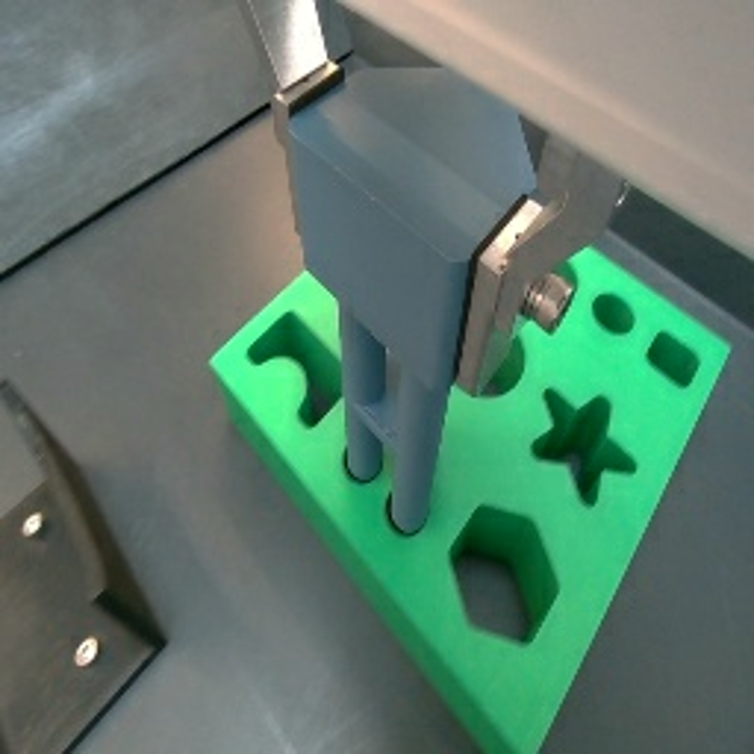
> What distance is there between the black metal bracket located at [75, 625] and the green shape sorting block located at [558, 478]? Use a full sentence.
A straight line from the black metal bracket located at [75, 625] to the green shape sorting block located at [558, 478] would be 0.276 m long.
